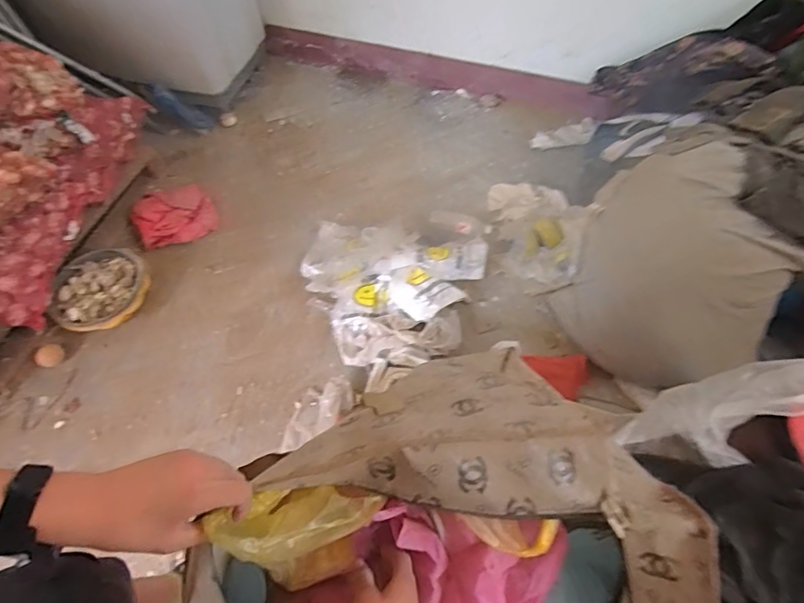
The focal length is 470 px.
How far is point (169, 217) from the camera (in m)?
1.69
